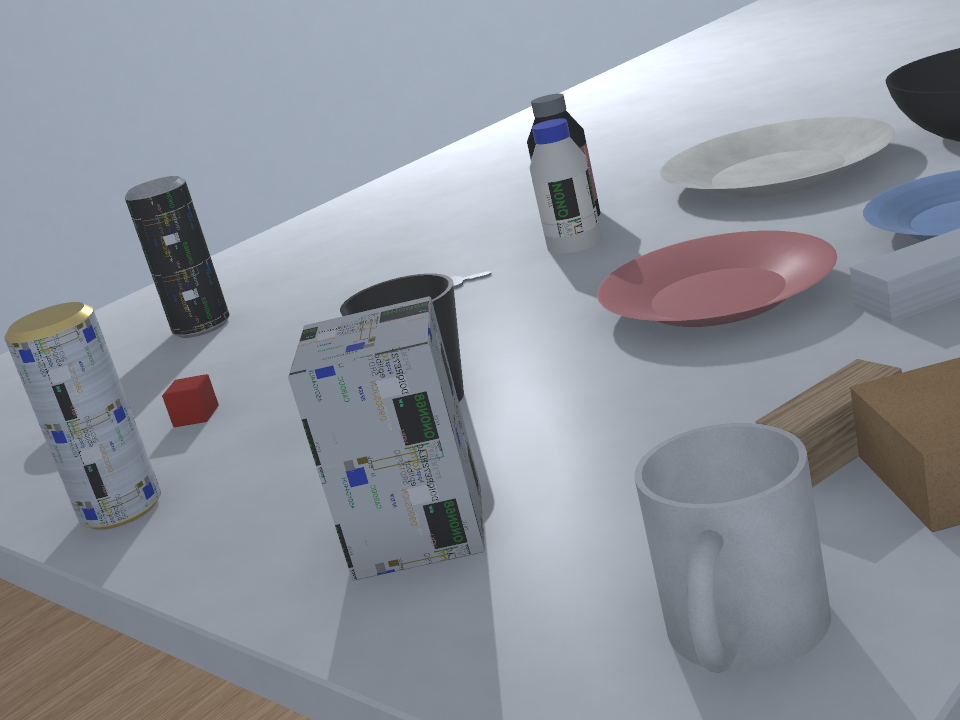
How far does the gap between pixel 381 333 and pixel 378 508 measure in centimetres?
8.8

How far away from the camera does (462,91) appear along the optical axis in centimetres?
394.3

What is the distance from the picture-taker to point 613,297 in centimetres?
88.3

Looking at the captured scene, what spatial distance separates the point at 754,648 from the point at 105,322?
0.855 m

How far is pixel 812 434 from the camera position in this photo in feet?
1.993

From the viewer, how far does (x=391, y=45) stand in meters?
3.899

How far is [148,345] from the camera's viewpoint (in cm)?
109.0

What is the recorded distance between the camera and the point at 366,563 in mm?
631

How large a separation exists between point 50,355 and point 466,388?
0.882 ft

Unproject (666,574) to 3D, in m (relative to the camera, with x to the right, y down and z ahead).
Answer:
(0.076, 0.087, 0.500)

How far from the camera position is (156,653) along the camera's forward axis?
2405mm

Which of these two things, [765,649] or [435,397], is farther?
[435,397]

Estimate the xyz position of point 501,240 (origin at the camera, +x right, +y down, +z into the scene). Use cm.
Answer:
(2.0, -11.0, 113.5)

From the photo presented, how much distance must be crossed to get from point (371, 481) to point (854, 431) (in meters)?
0.246

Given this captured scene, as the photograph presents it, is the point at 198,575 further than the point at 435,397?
Yes

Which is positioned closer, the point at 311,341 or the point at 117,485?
the point at 311,341

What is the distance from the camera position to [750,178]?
1.118m
